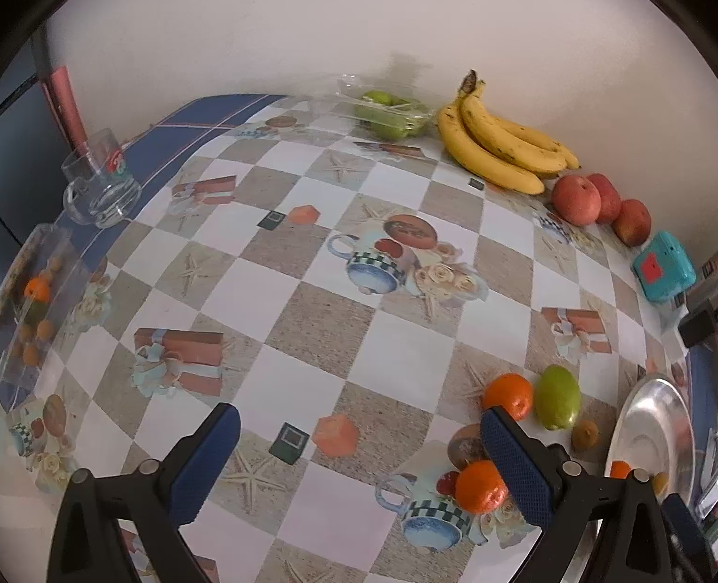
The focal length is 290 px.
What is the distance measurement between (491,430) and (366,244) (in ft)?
0.646

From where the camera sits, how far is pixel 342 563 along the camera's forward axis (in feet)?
0.410

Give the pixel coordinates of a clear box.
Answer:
(28, 300)

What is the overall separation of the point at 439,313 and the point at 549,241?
0.610 ft

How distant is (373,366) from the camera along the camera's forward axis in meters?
0.202

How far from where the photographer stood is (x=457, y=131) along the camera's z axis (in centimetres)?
32.3

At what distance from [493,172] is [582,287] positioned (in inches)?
6.96

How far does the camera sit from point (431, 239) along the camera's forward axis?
27.0 cm

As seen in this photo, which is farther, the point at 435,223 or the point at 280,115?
the point at 280,115

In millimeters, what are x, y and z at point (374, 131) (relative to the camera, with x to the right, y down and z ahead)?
(22, -230, 370)

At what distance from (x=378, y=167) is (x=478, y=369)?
0.247 m

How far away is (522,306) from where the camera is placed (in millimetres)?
237

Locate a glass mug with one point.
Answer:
(100, 187)

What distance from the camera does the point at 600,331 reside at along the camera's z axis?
0.750 ft

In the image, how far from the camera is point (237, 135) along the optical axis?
14.14 inches

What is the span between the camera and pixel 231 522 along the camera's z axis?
134mm

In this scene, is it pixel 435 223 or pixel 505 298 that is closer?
pixel 505 298

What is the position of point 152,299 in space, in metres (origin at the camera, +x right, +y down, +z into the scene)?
(-0.191, 0.002, 0.219)

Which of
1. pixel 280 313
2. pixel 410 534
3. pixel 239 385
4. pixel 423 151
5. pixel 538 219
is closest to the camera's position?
pixel 410 534
